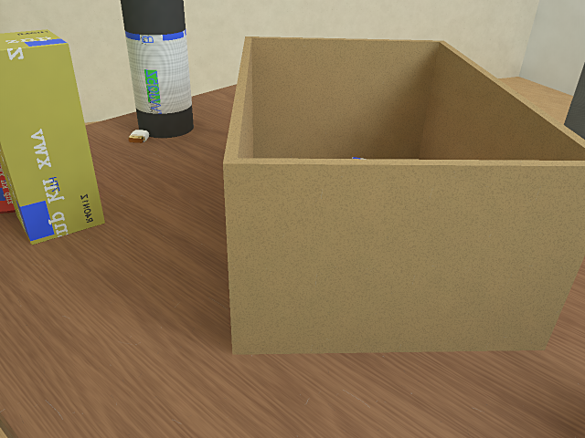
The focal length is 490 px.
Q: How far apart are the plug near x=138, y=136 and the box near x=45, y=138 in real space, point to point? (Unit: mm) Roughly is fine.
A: Somewhere around 275 mm.
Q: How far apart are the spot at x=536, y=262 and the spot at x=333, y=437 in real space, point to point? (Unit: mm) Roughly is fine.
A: Somewhere around 193 mm.
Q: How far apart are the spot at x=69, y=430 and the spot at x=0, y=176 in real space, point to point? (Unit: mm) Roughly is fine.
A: Somewhere around 328 mm.
